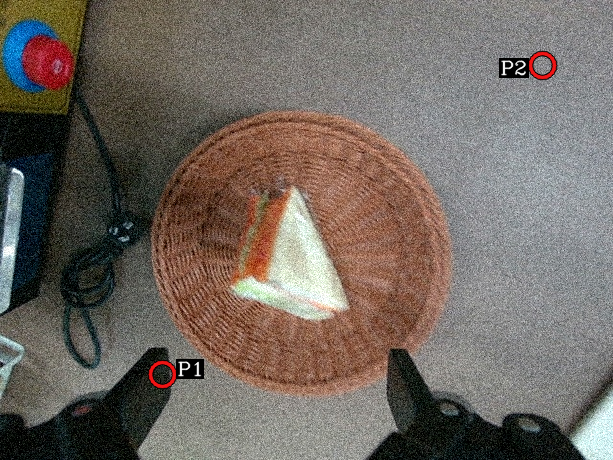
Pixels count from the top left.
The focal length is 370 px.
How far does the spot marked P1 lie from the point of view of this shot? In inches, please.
The range from the camera to the spot marked P1 is 5.6 inches.
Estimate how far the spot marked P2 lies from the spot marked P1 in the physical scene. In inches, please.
The spot marked P1 and the spot marked P2 are 15.6 inches apart.
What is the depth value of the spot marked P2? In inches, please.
The scene depth at the spot marked P2 is 13.4 inches.
